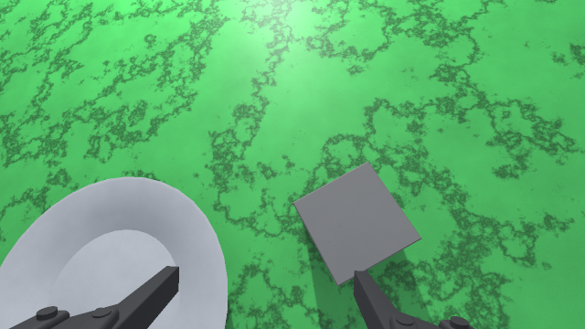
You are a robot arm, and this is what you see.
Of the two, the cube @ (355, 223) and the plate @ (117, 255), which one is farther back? plate
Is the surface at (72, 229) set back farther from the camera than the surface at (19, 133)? No.
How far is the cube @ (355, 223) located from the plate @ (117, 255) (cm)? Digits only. 20.2
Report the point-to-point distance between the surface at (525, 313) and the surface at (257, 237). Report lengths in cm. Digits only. 19.3
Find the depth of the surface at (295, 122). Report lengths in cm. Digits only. 27.2
